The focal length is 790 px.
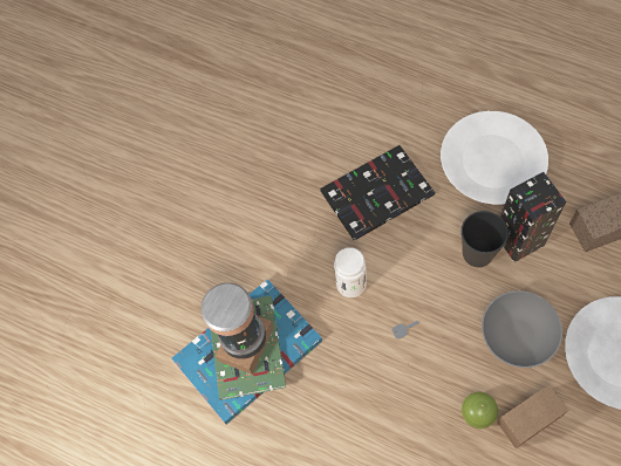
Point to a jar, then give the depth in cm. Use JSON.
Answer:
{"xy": [350, 272], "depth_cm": 147.0}

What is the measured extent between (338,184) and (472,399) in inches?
21.18

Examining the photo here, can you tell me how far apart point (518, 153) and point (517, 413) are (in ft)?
1.898

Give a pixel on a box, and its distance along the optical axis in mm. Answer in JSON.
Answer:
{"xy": [531, 216], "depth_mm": 1405}

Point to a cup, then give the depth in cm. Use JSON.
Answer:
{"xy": [483, 238], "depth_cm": 160.2}

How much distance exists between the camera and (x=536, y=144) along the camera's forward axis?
1678 millimetres

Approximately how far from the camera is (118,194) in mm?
1721

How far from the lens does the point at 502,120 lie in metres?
1.709

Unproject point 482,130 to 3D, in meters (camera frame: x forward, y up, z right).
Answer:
(1.713, 0.226, 0.379)

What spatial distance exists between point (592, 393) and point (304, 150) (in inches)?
30.75

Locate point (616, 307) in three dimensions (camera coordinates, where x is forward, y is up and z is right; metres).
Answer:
(1.518, -0.147, 0.604)

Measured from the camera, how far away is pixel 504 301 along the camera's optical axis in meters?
1.526

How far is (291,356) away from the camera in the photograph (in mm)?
1518

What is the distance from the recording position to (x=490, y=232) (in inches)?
61.88

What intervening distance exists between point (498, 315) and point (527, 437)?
0.817 feet

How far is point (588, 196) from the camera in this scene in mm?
1638

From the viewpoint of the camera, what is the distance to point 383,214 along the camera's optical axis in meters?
1.643
